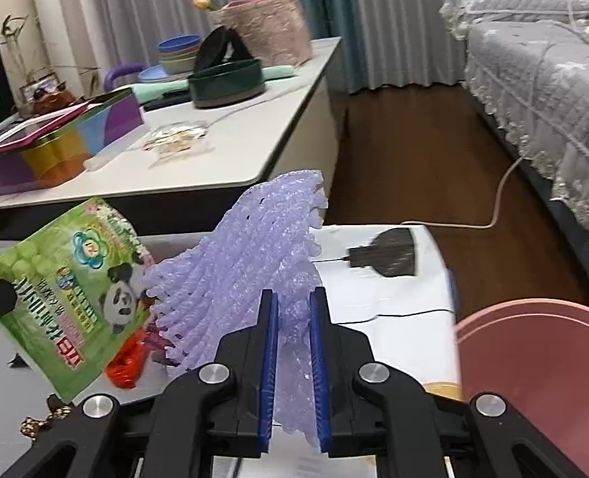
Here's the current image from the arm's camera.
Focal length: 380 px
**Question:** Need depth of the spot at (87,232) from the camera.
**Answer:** 21.6 cm.

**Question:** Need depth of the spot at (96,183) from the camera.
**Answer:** 43.2 cm.

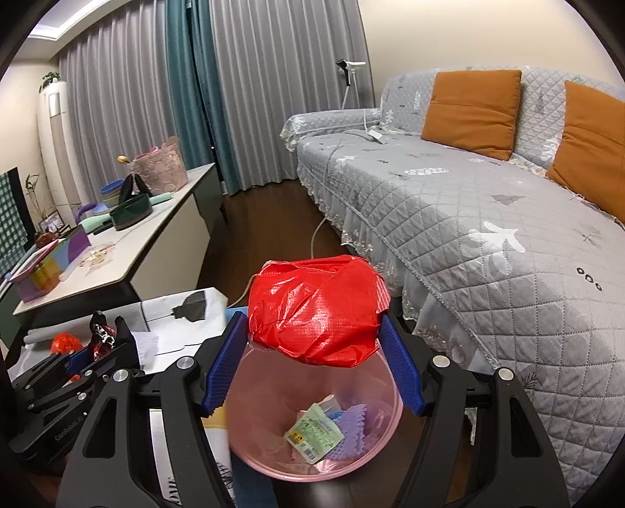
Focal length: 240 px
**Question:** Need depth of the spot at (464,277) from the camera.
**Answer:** 29.5 cm.

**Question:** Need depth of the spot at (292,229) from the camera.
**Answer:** 127.3 cm.

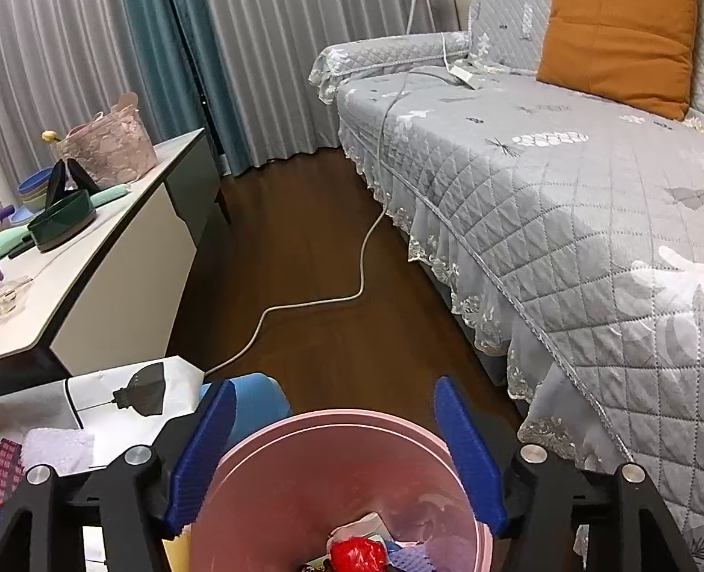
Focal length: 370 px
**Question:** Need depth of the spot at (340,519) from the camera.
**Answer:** 41.3 cm.

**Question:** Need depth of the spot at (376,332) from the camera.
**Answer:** 79.8 cm.

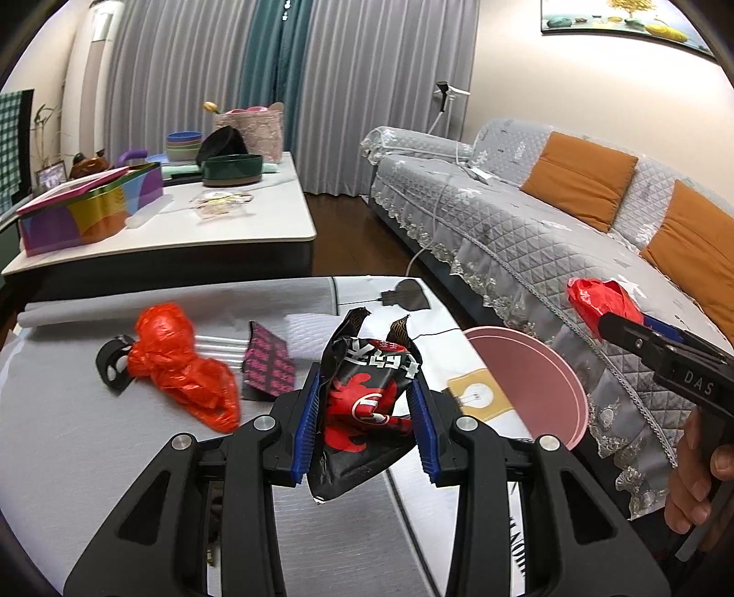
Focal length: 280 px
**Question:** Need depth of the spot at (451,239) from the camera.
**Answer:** 90.8 cm.

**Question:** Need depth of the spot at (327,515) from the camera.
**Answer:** 16.0 cm.

